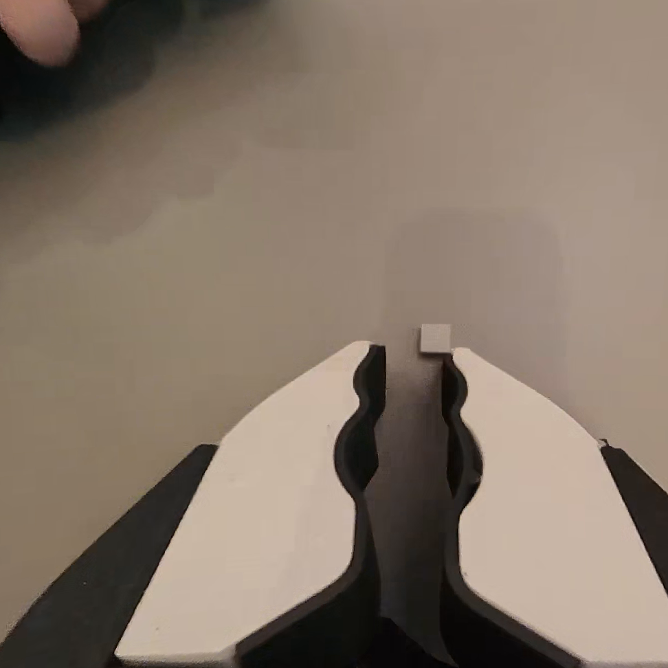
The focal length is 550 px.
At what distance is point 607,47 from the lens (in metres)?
0.168

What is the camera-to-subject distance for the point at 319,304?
0.160 meters

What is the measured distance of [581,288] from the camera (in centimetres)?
14.6

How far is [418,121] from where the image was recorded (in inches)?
6.76

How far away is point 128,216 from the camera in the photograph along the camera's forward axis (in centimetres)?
18.0

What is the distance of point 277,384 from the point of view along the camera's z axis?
155 millimetres

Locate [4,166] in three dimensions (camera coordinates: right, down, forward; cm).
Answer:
(-9.7, -4.9, 19.4)

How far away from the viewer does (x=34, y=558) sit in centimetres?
15.2

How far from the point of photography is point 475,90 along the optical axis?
172 millimetres

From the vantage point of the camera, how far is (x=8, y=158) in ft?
0.639
